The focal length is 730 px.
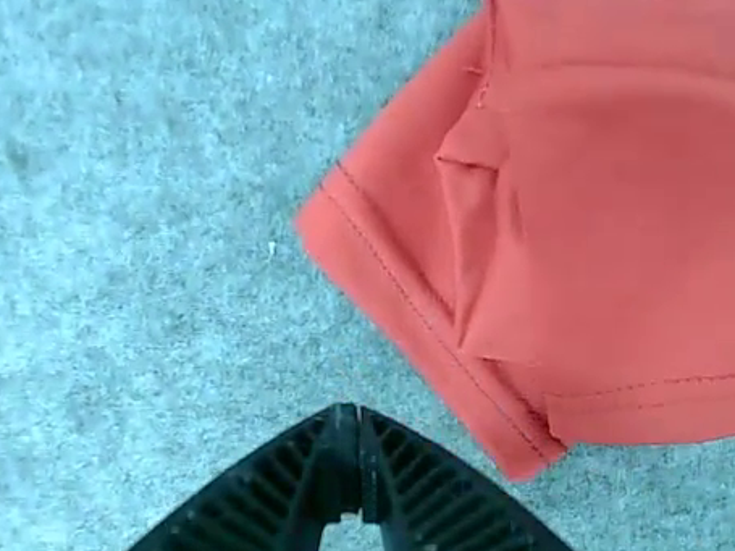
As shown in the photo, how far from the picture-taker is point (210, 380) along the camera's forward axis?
20.7 centimetres

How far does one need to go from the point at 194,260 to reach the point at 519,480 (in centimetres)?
11.3

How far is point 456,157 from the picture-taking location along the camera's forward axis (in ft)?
0.604

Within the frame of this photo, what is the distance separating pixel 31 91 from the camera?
188mm

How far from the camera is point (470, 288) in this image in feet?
0.628

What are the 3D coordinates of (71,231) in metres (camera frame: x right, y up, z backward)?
(-0.077, 0.011, -0.196)

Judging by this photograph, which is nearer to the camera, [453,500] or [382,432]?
[453,500]

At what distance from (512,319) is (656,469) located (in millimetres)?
78

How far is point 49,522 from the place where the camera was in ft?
0.709

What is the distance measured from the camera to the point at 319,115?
0.192 meters

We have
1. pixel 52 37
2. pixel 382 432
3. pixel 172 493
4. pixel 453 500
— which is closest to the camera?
pixel 453 500

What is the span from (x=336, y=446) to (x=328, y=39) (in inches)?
4.34

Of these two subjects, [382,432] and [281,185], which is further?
[281,185]

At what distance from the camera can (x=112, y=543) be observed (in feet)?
0.717

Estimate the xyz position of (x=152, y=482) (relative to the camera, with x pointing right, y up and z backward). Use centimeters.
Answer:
(-6.3, -6.0, -21.4)

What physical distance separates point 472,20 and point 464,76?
0.015 m

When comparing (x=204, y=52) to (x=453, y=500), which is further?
(x=204, y=52)

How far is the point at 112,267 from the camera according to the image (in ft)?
0.651

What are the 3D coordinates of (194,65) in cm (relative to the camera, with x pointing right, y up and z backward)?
(-4.3, 5.2, -18.8)

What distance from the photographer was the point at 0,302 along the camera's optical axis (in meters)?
0.200

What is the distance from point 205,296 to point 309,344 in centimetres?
3.1

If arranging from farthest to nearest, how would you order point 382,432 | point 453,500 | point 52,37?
1. point 52,37
2. point 382,432
3. point 453,500

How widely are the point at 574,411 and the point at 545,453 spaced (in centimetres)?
2.5
